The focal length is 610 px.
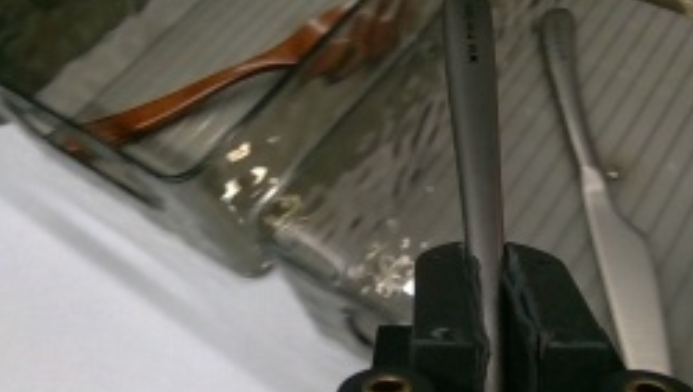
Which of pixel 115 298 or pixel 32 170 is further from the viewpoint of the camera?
pixel 32 170

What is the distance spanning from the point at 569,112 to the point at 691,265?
0.089 m

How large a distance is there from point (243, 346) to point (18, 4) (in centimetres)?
19.9

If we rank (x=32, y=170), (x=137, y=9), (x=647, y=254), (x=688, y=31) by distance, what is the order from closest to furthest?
(x=647, y=254) → (x=688, y=31) → (x=32, y=170) → (x=137, y=9)

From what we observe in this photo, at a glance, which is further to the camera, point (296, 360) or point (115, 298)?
point (115, 298)

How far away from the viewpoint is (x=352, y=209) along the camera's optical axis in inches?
9.30

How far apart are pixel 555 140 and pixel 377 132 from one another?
0.096 metres

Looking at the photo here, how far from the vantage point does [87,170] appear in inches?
11.09

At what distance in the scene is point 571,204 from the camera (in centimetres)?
25.3

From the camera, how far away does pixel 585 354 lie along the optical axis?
0.069m

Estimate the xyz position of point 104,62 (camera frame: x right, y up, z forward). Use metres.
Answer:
(-0.127, 0.070, 0.345)

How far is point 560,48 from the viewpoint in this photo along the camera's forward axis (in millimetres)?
296

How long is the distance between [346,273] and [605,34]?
0.183 m

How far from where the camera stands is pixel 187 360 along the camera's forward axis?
0.249 meters

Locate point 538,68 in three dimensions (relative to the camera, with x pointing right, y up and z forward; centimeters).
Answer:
(9.6, 6.3, 29.7)

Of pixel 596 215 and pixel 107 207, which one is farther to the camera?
pixel 107 207

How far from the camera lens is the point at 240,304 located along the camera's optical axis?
25.9cm

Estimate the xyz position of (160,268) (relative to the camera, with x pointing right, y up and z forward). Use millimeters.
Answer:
(-81, -33, 276)

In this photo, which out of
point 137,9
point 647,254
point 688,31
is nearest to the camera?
point 647,254

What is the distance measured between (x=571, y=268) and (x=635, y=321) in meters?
0.033

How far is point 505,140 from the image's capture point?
0.277m

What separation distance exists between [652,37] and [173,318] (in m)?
0.266

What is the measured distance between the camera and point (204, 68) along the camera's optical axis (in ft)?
1.116
